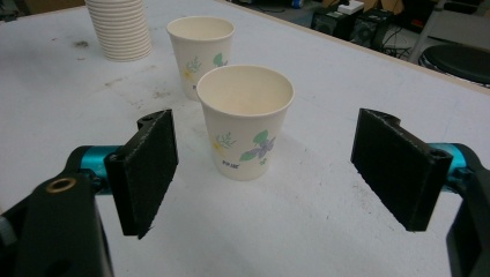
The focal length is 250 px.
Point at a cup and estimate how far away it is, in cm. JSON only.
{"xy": [245, 92], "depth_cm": 22.3}
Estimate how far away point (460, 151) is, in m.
0.080
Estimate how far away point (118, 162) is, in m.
0.071
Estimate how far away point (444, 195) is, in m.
0.222
